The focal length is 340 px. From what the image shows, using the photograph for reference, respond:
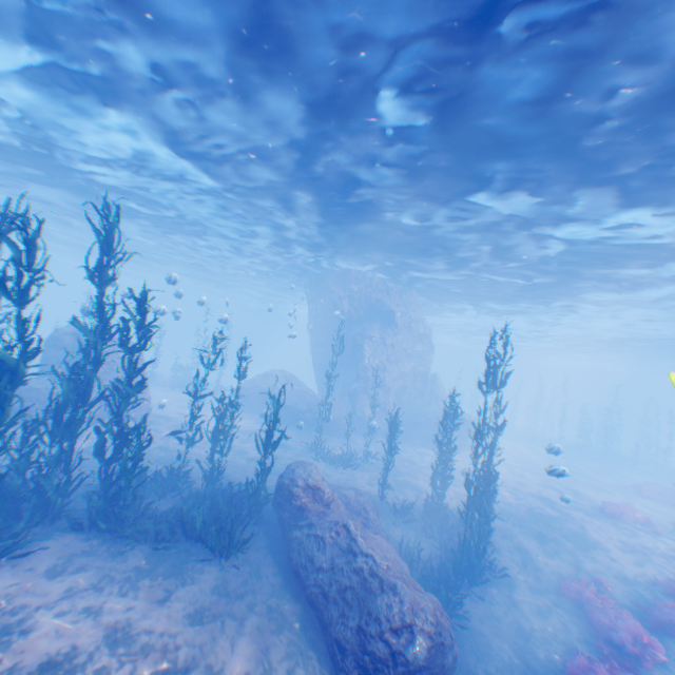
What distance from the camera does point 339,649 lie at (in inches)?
277

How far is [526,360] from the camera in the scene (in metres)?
73.1

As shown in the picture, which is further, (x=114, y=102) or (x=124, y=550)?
(x=114, y=102)

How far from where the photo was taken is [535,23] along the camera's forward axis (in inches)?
265

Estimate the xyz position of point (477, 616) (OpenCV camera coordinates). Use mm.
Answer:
(4257, 8498, 10281)

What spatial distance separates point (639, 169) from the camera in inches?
401

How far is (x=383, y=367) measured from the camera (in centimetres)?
2573

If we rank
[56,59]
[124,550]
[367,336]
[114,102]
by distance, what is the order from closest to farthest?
[124,550], [56,59], [114,102], [367,336]

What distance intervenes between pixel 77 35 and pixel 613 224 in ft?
61.9

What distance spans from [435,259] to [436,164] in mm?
10056

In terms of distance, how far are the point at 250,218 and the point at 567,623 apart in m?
22.4

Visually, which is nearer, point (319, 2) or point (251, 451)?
point (319, 2)

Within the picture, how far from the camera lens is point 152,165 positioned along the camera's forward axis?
15680 millimetres

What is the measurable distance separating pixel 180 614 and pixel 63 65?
15211 millimetres

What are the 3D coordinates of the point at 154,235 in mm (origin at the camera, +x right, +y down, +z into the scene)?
(-15173, -8439, 27984)

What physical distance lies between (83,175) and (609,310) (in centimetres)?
3548

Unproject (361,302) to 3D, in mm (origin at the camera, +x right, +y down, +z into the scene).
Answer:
(1902, -2831, 27047)

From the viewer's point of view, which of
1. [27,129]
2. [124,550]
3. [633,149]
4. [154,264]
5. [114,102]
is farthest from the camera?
[154,264]

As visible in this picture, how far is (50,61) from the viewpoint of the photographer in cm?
1027

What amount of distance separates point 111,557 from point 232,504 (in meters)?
2.90

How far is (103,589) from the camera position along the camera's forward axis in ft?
22.5

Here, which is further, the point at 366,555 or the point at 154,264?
the point at 154,264

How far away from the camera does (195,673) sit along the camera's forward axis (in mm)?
5652
